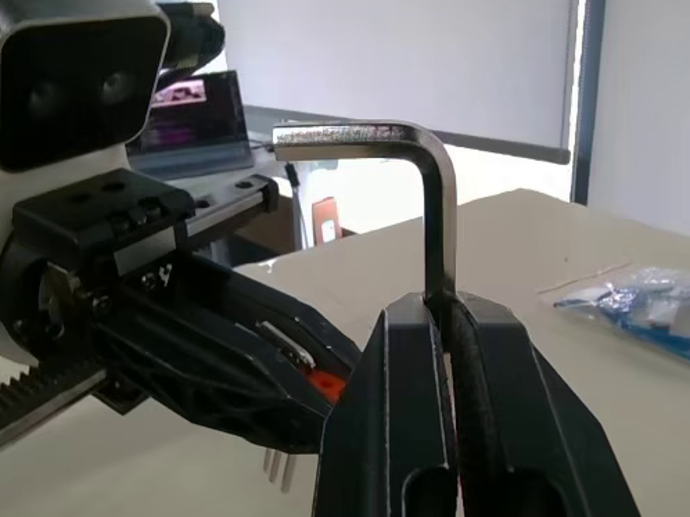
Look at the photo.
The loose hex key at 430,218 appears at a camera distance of 0.09 m.
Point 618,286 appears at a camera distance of 0.55 m.
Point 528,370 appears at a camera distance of 0.07 m.
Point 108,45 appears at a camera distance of 0.12 m.
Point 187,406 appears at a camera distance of 0.13 m.
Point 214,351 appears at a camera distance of 0.12 m.
